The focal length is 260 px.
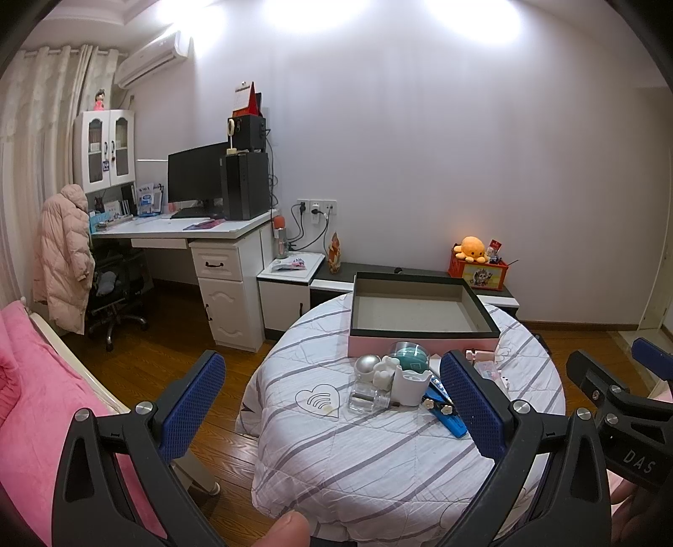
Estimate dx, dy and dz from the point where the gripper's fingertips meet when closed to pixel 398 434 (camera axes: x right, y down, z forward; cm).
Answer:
(8.9, 17.0, 15.5)

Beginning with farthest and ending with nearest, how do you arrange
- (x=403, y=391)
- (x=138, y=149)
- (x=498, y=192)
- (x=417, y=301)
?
(x=138, y=149)
(x=498, y=192)
(x=417, y=301)
(x=403, y=391)

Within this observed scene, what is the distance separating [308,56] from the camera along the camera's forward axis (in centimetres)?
114.1

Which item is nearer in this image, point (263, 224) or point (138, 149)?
point (263, 224)

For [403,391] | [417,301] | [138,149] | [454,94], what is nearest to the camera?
[403,391]

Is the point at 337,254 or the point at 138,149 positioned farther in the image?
the point at 138,149

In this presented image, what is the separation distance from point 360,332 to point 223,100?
175.3 cm

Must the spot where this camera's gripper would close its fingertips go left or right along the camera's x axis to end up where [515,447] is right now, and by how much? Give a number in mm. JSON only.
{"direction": "right", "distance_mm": 51}

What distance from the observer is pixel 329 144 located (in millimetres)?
1364

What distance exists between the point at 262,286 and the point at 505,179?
1566 mm

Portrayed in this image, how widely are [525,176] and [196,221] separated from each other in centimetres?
201.2

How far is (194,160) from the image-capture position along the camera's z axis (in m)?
1.38

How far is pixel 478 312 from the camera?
19.17 inches

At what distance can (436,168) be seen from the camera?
51.08 inches

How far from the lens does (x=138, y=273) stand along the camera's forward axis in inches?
57.94

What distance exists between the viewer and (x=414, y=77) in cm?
109.5

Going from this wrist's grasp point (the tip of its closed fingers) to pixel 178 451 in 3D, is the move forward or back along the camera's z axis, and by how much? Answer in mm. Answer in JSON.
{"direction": "back", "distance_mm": 69}

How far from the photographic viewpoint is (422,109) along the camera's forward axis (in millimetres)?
1170

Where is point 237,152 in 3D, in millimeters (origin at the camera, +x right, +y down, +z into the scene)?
(-477, -646, 1170)

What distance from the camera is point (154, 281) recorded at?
2.12 metres

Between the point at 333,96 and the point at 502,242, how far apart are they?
1360 mm

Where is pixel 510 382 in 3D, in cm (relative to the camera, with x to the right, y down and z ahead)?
(31.2, 18.2, 34.0)

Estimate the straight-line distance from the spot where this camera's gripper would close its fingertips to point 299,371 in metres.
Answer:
0.29

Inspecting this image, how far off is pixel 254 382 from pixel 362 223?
124.5 centimetres

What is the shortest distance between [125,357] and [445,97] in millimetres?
2511

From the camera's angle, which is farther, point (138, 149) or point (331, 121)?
point (138, 149)

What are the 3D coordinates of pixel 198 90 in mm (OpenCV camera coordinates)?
(-946, -1345, 1324)
